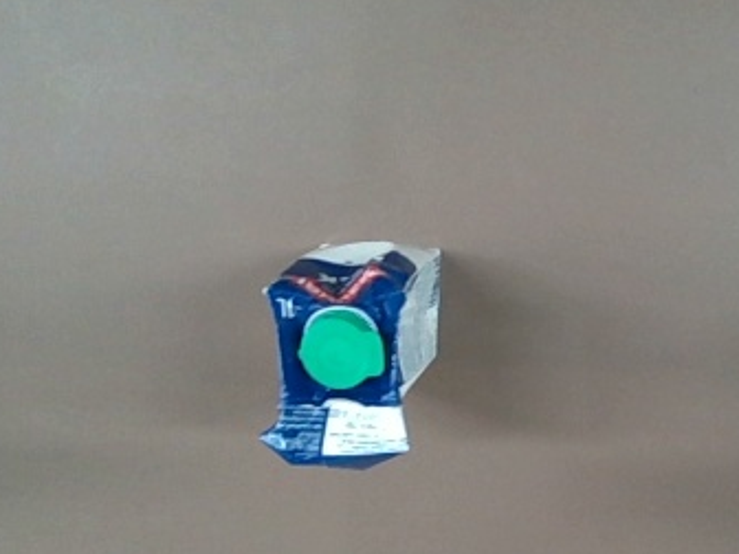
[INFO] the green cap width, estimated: 0.04 meters.
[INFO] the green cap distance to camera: 0.35 meters.
